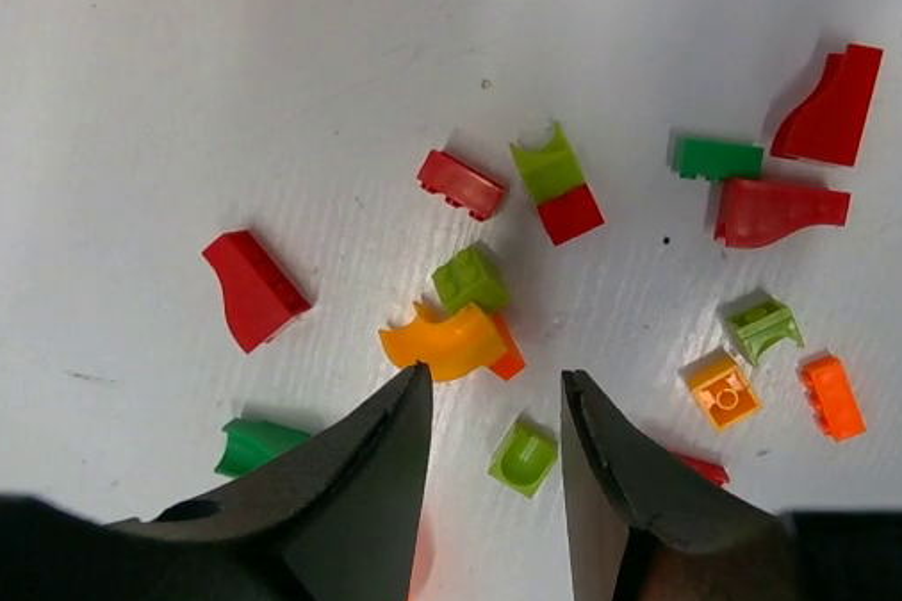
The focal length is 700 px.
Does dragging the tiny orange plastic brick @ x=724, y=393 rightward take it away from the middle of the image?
yes
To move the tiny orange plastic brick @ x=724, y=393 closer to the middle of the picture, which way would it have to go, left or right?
left
